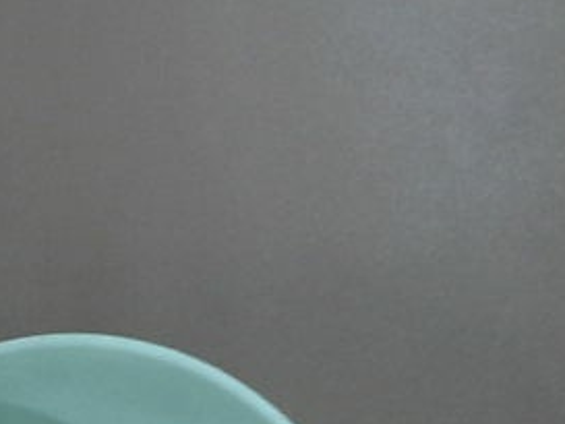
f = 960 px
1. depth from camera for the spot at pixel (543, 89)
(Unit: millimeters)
297
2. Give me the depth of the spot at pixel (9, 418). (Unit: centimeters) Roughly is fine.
21
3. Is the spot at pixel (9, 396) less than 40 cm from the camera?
yes
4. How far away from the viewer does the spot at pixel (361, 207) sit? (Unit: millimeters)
279
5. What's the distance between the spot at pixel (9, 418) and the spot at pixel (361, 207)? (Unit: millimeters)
118
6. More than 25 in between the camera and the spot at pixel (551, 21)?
no
